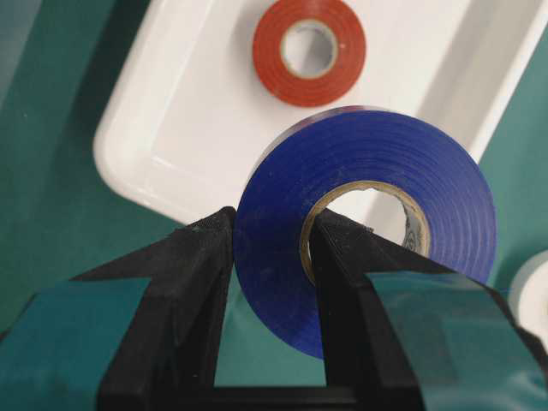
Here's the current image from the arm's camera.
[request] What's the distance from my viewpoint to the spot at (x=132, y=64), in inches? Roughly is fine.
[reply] 13
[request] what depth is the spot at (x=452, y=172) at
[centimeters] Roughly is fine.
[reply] 14
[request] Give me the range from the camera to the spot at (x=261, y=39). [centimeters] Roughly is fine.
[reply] 35
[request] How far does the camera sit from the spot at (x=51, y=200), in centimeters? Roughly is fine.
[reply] 38
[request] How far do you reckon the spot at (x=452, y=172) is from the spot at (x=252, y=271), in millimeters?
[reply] 60
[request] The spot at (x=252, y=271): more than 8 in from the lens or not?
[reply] No.
